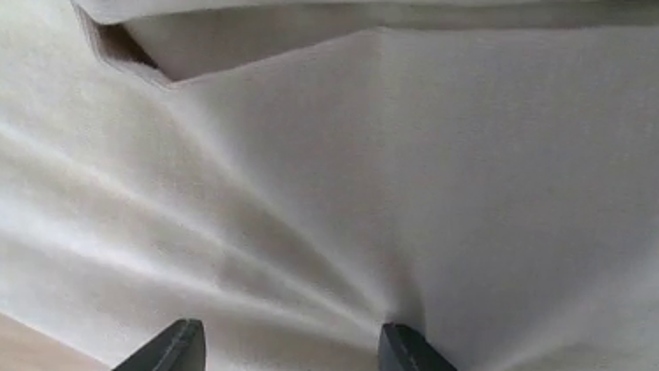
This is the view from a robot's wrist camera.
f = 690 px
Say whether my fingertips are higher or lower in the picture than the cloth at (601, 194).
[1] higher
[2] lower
2

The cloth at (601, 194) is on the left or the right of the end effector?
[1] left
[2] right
2

